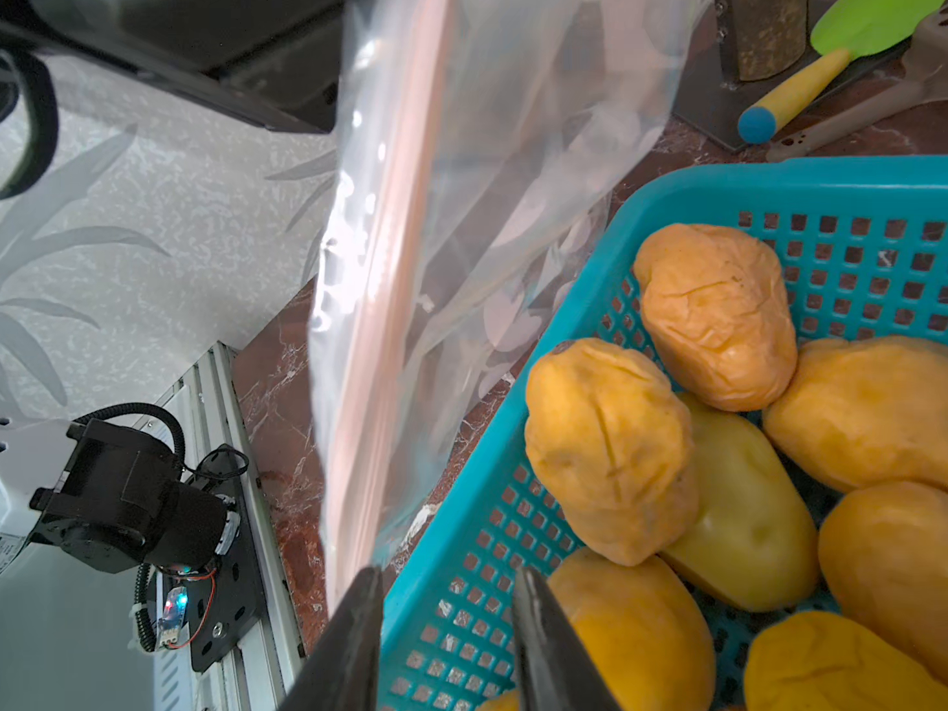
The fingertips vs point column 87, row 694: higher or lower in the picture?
higher
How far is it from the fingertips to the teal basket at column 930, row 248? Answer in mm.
about 223 mm
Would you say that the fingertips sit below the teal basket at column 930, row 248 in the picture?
yes
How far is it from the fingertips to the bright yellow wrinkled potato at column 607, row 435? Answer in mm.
about 87 mm
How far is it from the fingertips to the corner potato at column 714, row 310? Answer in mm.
about 161 mm
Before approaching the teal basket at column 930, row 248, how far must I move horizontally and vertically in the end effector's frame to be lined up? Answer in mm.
right by 192 mm and up by 40 mm
